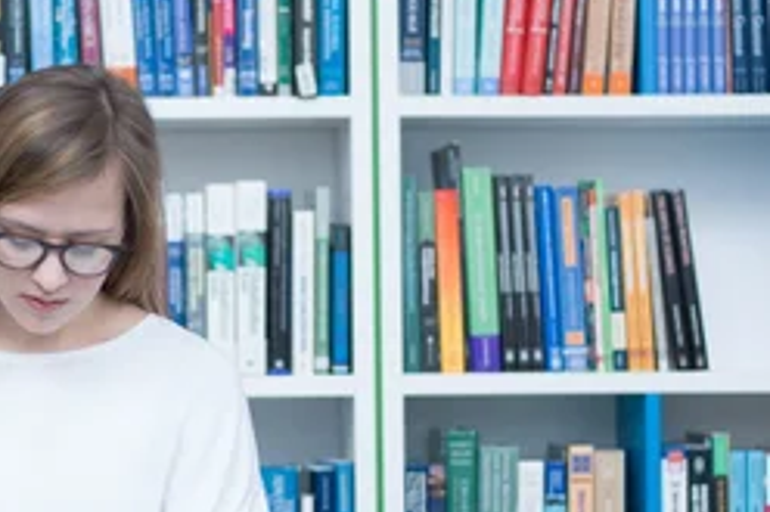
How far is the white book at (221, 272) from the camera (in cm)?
310.7
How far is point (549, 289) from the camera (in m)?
3.121
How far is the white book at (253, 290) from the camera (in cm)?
310.5
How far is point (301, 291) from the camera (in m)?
3.109
